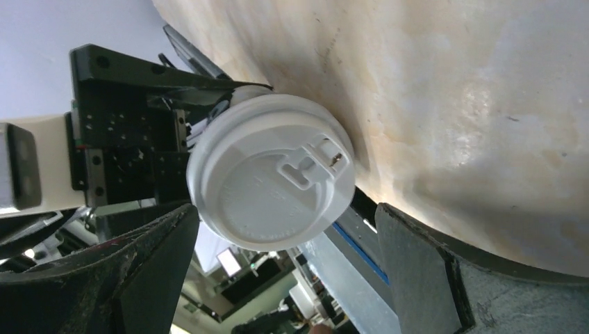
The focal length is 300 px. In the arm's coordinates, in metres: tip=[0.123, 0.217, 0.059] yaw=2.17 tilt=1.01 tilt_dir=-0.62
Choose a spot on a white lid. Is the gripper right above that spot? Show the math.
White lid: at (271, 180)
Spot straight below the gripper: (328, 183)
Offset right in the picture ≈ -0.016 m
Offset up in the picture ≈ 0.005 m
Picture right, in the arm's axes = (cos(yaw), sin(yaw)) = (cos(2.17), sin(2.17)) = (-0.564, 0.826)
Picture up, in the arm's axes = (-sin(yaw), cos(yaw)) = (-0.826, -0.564)
Move = offset right × picture right + offset up × picture up = -0.016 × (-0.564, 0.826) + 0.005 × (-0.826, -0.564) = (0.005, -0.016) m
Target = tip + move = (0.123, 0.217) + (0.005, -0.016) = (0.128, 0.201) m
Length of the move = √(0.005² + (-0.016)²) = 0.017 m
Lined up (within 0.02 m)? 0.017 < 0.02, so yes
